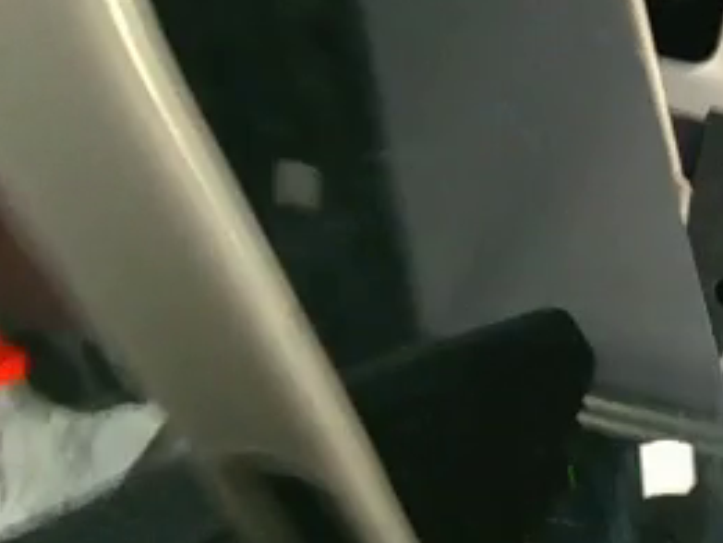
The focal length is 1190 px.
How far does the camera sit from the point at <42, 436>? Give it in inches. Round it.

Roughly 23 in from the viewpoint.

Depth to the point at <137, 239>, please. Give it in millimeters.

It's about 67 mm away.

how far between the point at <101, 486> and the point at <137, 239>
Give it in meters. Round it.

0.57 m

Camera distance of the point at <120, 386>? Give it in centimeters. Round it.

Maybe 56 cm.

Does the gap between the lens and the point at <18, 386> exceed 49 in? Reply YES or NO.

NO

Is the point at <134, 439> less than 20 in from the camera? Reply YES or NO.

NO

